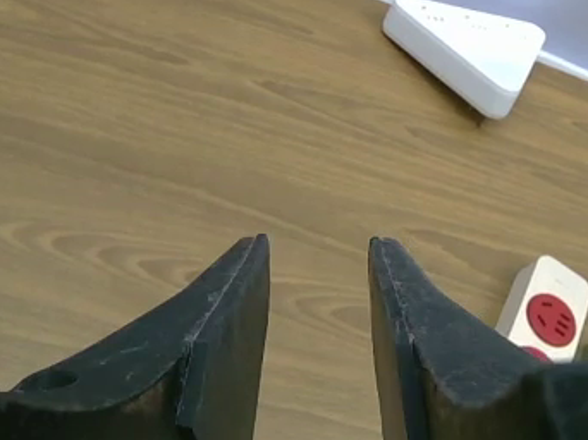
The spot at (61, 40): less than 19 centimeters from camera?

No

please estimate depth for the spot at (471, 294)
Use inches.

18.1 inches

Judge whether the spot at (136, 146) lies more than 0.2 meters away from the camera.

Yes

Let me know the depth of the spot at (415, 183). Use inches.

19.5 inches

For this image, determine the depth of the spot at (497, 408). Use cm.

4.0 centimeters

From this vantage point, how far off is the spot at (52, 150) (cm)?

42.2 centimeters

